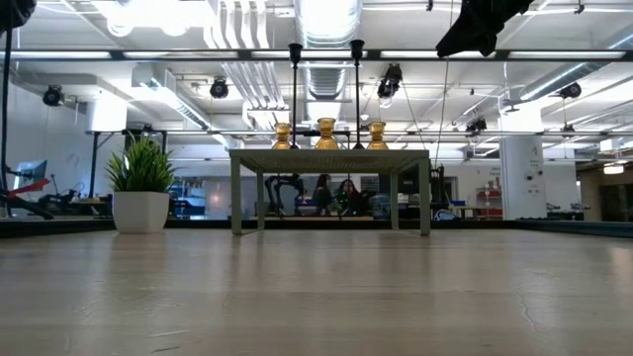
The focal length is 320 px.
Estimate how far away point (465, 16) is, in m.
0.516
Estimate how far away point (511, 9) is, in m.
0.502
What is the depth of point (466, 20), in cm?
51.8
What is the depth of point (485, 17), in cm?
49.0
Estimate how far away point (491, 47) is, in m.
0.577
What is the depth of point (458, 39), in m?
0.521
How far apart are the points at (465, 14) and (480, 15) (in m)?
0.030
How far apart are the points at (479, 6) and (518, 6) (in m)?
0.068
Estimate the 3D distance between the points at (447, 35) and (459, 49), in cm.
3.9
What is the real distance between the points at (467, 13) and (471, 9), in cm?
1.7
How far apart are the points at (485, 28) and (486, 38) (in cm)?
10.0
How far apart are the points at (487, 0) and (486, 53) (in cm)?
12.5
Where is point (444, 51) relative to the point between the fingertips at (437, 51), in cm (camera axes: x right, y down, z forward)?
1.4, -0.2, 0.4
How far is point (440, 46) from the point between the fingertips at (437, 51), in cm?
1.6
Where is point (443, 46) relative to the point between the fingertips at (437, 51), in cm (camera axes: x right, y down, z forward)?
0.3, -0.1, -1.9
